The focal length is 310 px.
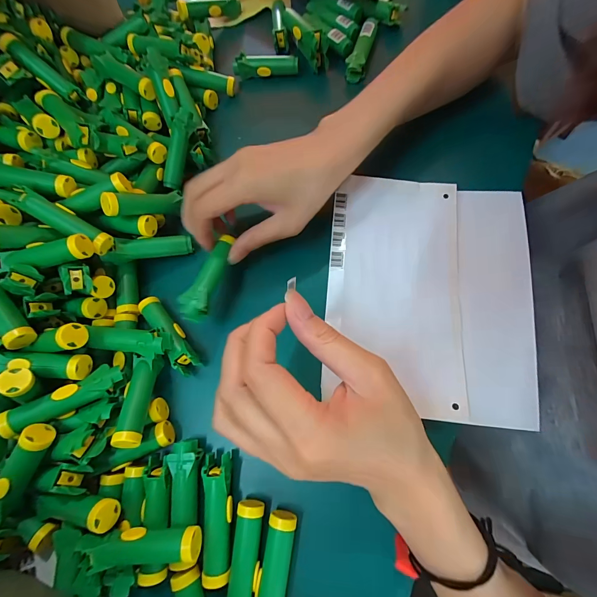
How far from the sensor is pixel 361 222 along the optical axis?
0.921 feet

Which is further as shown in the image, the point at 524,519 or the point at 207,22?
the point at 207,22

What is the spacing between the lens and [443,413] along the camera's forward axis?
232 millimetres

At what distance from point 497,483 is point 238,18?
0.639 m

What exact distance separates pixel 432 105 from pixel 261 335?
0.919 ft

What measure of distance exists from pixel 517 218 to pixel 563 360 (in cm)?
13.3

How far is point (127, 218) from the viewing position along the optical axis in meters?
0.277

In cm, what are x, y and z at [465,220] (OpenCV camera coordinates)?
(15.8, -7.4, 28.9)

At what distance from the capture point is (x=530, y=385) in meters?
0.252

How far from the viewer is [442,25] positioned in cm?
26.5

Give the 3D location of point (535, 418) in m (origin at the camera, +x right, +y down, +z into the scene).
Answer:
(0.187, 0.094, 0.240)

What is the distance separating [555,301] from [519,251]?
59 millimetres

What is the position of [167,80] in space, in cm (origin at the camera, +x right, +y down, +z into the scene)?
(-13.5, -22.6, 31.6)

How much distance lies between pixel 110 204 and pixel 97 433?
0.184 meters

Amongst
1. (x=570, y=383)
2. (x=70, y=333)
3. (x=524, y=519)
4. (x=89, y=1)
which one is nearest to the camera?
(x=70, y=333)

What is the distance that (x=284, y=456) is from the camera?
14.8 centimetres

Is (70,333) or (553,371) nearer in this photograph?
(70,333)

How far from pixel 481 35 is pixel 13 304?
440mm

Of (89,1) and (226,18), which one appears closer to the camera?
(89,1)

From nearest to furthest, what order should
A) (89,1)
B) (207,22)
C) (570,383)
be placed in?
(570,383) → (89,1) → (207,22)

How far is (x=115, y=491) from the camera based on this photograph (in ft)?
0.763

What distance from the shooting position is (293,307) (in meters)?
0.171

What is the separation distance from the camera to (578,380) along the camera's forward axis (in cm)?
25.6
